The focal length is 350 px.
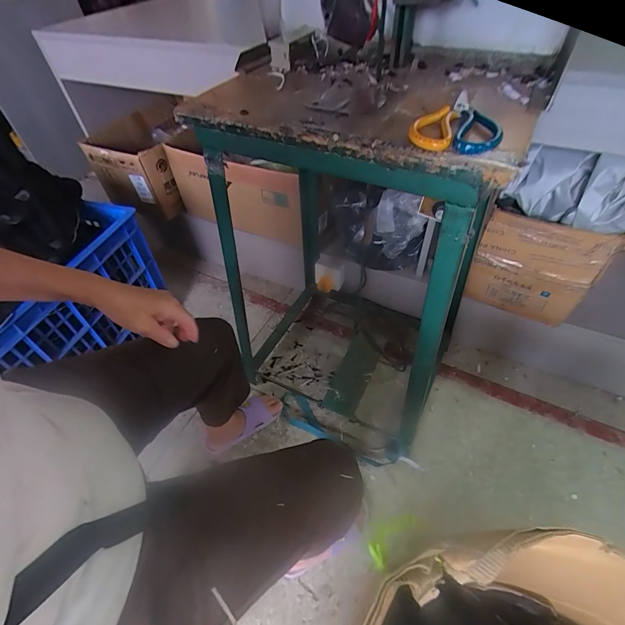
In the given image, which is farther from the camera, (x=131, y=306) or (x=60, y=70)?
(x=60, y=70)

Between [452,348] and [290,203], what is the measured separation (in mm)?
689

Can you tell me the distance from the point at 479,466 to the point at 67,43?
1718mm

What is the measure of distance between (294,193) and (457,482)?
2.938 ft

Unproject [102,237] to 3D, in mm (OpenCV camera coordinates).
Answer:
(-593, -211, 990)

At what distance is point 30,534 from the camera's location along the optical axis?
0.22 metres

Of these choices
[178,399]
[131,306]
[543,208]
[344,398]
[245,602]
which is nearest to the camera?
[245,602]

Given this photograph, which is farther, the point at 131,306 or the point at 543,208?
the point at 543,208

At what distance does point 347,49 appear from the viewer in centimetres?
59.0

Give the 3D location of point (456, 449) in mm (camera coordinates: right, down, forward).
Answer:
(381, 363, 925)

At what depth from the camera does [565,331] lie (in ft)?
3.00

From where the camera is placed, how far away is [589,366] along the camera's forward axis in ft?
3.19

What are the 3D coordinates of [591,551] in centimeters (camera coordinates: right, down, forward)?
(23.8, 20.4, 29.8)

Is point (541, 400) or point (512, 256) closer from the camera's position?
point (512, 256)

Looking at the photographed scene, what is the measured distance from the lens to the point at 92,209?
1055 millimetres

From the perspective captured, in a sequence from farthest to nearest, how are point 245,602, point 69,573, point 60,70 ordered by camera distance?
point 60,70
point 245,602
point 69,573

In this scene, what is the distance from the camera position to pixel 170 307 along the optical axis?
446mm

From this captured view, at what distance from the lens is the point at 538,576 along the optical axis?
0.44 meters

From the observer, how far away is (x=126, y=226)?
1013mm

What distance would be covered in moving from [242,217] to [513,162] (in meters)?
0.97

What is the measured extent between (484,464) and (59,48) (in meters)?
1.75

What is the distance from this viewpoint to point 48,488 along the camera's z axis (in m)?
0.25

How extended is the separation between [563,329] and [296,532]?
0.87m
